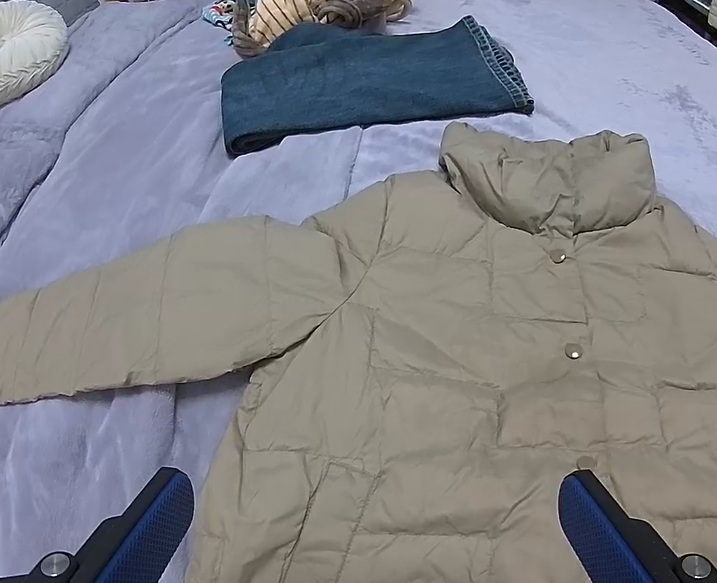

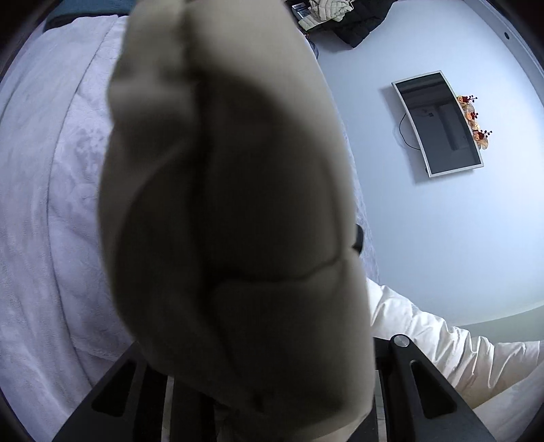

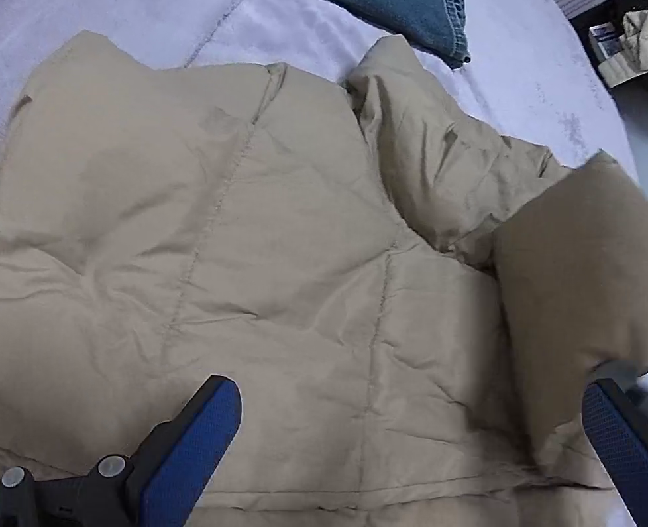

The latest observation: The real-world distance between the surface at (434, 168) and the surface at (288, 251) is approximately eleven centimetres.
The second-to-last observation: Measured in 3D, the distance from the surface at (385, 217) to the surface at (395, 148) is fifty centimetres.
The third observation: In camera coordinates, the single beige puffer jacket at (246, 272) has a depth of eighteen centimetres.
